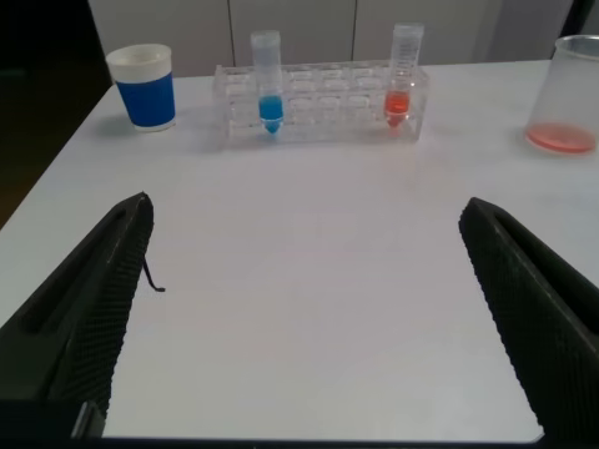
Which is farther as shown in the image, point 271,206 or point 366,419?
point 271,206

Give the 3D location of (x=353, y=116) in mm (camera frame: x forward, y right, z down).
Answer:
(473, 62, -125)

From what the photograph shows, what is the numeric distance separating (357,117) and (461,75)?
0.272m

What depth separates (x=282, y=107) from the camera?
458 millimetres

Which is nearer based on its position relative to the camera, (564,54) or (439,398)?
(439,398)

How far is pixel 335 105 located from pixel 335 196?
121mm

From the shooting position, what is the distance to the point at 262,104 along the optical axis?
451 millimetres

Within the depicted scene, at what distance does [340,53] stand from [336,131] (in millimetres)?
976

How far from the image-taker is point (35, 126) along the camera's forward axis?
2190 millimetres

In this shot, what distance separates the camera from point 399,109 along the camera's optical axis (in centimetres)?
46.8

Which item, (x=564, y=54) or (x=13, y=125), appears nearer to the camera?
(x=564, y=54)

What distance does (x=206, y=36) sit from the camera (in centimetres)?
124.5

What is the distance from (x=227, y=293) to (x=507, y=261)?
244 millimetres

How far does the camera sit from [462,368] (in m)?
0.270

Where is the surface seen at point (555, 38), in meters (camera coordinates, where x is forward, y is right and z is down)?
(1.206, 0.734, -0.536)

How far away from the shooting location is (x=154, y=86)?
1.542 feet

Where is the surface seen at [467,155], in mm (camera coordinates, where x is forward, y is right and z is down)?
(465, 187, -78)

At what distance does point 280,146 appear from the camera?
47.9 cm

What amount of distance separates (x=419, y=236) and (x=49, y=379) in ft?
1.102

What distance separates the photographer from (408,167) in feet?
1.459

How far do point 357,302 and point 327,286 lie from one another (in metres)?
0.026

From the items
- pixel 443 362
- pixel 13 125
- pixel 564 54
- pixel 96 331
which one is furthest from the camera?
pixel 13 125

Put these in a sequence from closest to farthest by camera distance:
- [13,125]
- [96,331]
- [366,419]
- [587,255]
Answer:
[96,331], [366,419], [587,255], [13,125]
